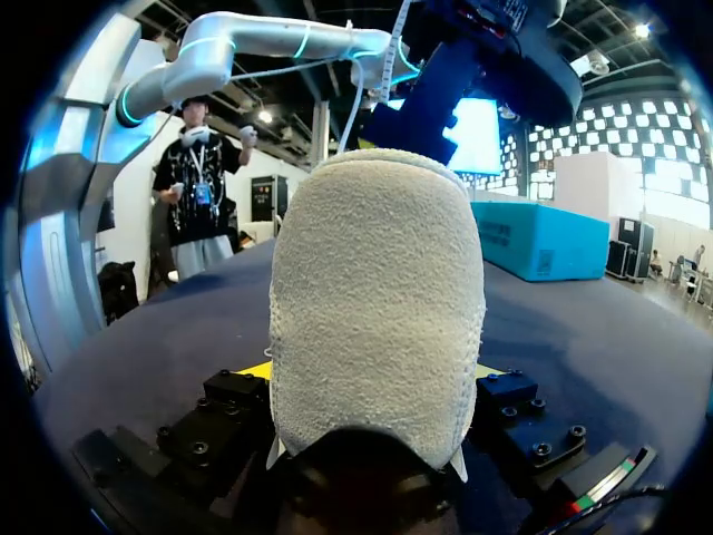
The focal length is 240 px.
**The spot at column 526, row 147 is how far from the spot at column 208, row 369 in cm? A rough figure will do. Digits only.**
698

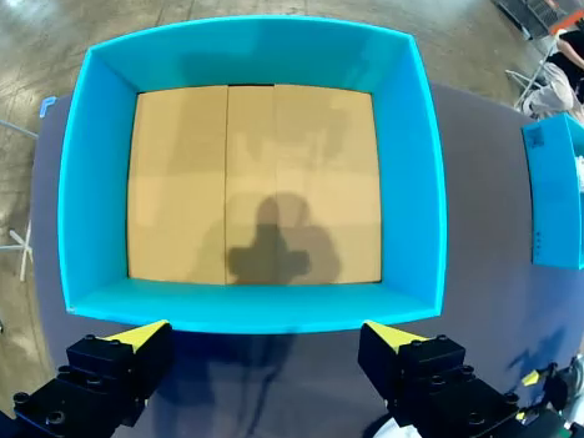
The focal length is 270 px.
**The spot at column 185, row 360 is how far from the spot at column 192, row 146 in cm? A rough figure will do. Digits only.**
31

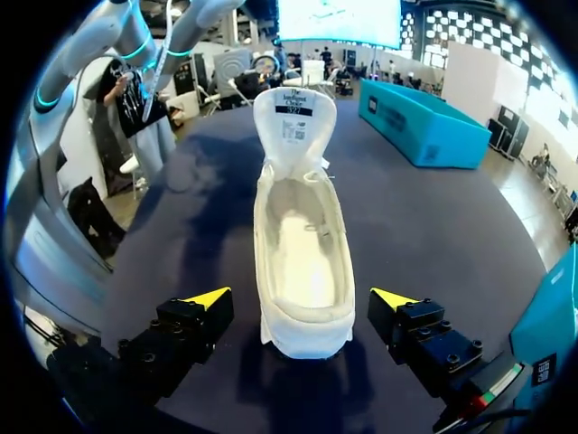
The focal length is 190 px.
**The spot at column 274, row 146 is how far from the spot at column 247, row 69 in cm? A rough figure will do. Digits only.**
299

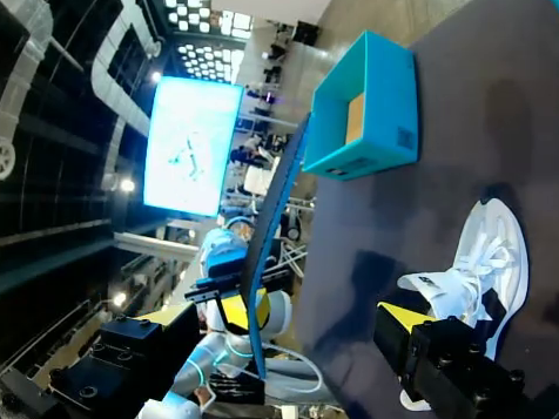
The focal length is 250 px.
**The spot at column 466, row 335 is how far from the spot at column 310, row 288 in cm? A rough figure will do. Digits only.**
89

